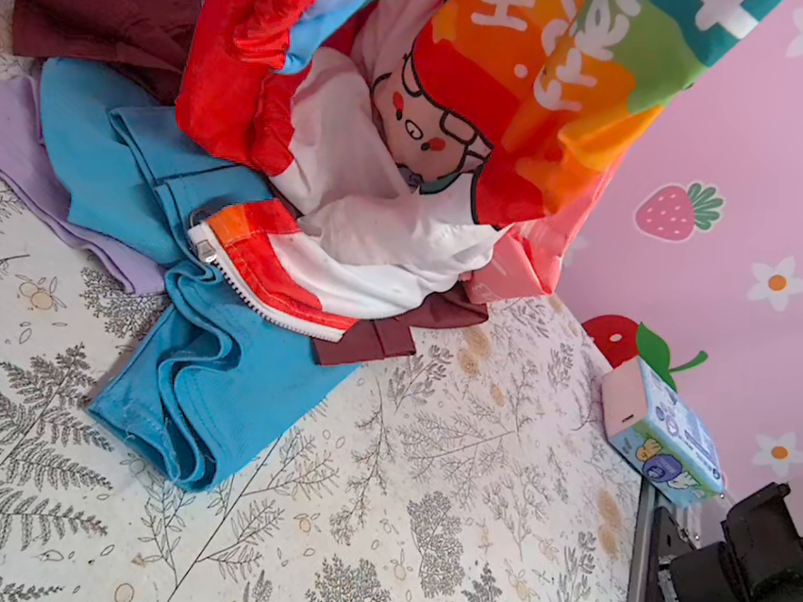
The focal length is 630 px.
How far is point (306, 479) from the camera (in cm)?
37.1
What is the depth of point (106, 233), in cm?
34.9
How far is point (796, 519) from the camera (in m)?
0.512
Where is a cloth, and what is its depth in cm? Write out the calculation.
Position in the image: (219, 381)
Edges: (69, 59), (250, 460)
Apparent size = √((250 − 69)² + (460 − 59)²) = 440 px
Actual size ≈ 25.6 cm
Distance = focal length × actual size ÷ apparent size = 630 × 25.6 ÷ 440 = 36.7 cm
